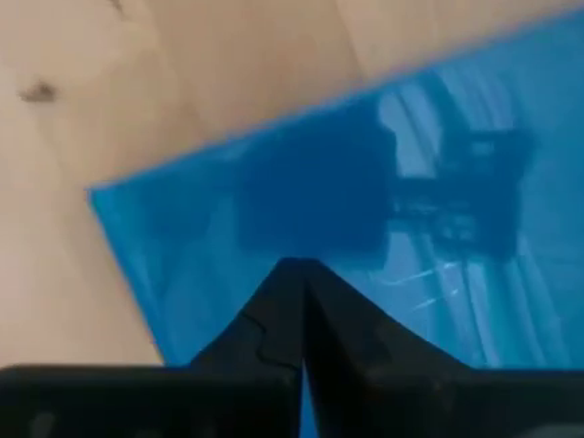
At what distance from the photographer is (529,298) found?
13.0 centimetres

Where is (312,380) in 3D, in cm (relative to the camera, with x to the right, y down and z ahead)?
(0.4, 3.3, 8.8)

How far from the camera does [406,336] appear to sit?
6.9 centimetres

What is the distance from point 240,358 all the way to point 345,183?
0.240 ft

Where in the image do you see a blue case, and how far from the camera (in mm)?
(457,206), 124 mm

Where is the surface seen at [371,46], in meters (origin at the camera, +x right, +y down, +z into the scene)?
(0.022, -0.048, 0.121)

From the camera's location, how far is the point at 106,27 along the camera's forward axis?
0.121 m

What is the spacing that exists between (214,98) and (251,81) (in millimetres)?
12

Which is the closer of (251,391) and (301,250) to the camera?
(251,391)

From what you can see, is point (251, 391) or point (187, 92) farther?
point (187, 92)

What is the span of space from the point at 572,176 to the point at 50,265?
161mm

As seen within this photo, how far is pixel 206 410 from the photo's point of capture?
1.31 inches

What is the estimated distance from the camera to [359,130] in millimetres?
120

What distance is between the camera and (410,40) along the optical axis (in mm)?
120

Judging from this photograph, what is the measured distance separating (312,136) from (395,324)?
6.4 centimetres

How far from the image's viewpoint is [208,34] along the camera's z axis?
12.1 centimetres

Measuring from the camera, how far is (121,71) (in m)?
0.124

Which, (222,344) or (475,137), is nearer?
(222,344)
